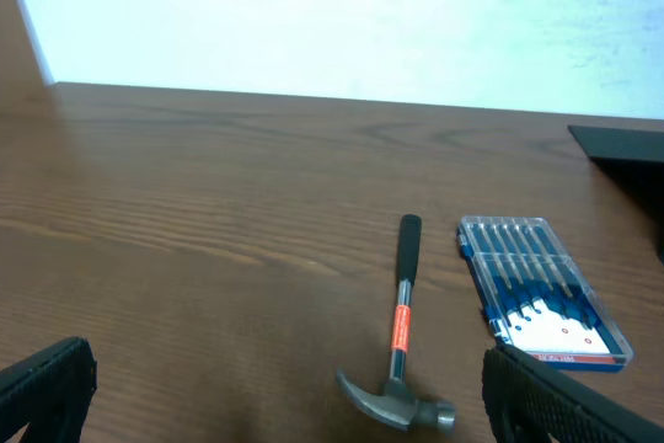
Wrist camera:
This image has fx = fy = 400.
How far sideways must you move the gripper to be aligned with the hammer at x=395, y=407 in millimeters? 56 mm to the right.
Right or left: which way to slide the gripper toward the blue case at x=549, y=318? Right.
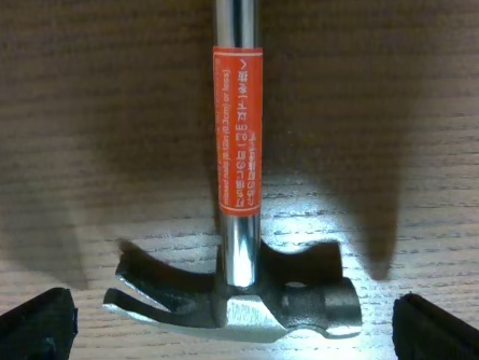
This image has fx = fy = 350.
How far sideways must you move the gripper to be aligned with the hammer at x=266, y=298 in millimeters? 9 mm to the right.
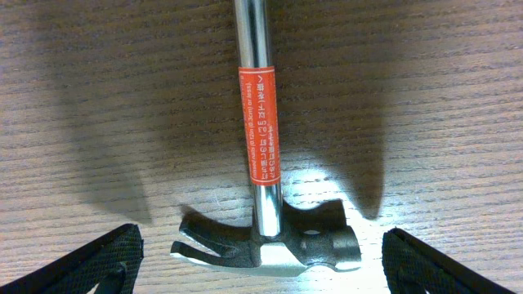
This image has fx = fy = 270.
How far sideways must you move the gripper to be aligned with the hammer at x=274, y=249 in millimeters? 5 mm to the right.
